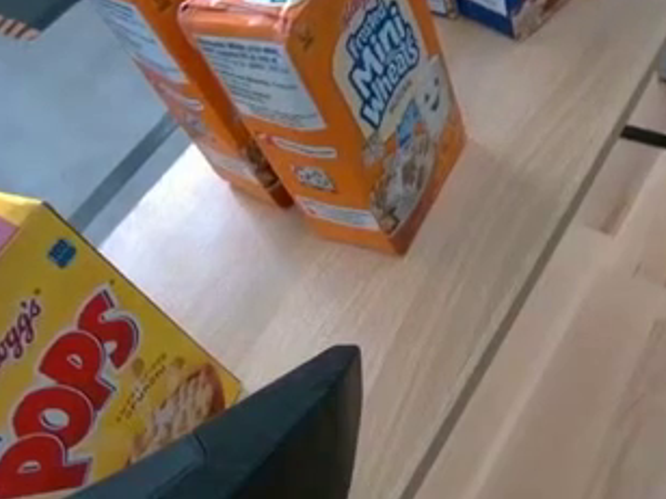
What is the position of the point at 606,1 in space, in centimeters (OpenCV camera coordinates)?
(14.0, -12.9, 34.1)

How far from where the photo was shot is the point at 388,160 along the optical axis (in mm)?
266

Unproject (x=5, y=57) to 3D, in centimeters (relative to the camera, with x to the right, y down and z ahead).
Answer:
(-105.0, -63.3, 256.6)

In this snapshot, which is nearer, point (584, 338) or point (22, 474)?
point (22, 474)

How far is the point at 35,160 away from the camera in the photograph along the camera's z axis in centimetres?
218.1

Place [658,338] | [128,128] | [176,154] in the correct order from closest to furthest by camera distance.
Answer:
[658,338]
[176,154]
[128,128]

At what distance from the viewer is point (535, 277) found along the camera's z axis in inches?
10.84

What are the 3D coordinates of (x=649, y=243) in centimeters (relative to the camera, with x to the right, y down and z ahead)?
(20.1, -0.4, 41.8)

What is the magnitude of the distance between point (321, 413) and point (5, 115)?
2.505m

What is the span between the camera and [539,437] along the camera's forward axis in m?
0.377

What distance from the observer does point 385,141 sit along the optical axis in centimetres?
26.2

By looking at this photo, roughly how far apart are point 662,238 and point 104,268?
13.19 inches

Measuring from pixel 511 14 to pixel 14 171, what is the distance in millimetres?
2084

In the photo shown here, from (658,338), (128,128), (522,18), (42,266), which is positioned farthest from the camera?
(128,128)

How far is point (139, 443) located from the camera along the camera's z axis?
24.6 cm

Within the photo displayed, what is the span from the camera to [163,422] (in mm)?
253

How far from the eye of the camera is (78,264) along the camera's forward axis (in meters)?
0.217

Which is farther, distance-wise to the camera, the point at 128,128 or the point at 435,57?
the point at 128,128

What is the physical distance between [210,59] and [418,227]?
0.110 metres

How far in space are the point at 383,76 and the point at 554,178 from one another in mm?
91

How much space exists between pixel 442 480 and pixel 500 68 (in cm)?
22.5

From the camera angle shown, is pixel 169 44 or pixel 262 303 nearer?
pixel 169 44

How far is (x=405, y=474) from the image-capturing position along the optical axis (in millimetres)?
243
